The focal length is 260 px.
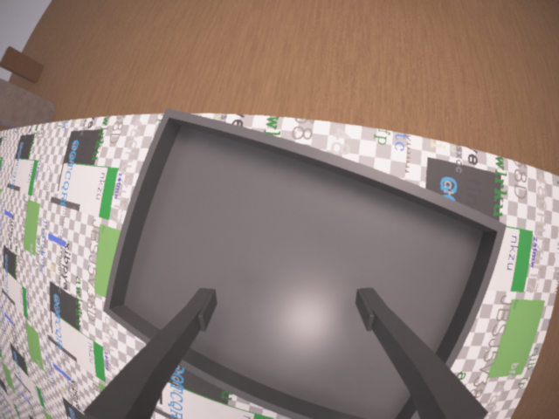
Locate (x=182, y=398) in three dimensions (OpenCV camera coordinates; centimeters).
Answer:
(-8.3, 16.3, 17.7)

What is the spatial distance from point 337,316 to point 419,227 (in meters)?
0.079

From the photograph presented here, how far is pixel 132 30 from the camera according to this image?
1.466m

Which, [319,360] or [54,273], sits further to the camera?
[54,273]

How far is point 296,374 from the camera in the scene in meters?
0.161

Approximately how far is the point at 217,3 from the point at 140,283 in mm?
1831

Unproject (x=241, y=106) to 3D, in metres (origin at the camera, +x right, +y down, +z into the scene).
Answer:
(-0.185, -0.499, 1.212)

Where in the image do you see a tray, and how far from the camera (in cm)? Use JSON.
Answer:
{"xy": [294, 266], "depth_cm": 16.8}

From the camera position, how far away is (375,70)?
1107 mm

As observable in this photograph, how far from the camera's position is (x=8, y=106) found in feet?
3.638

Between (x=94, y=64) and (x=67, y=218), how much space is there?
2.133m

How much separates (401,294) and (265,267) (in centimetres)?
9.2

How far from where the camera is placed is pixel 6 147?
0.276 m

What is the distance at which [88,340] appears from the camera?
201 millimetres

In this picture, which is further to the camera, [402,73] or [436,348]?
[402,73]

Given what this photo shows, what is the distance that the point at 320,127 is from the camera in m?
0.176

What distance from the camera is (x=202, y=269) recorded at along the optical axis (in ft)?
0.590

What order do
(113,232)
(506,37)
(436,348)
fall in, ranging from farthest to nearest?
(506,37)
(113,232)
(436,348)
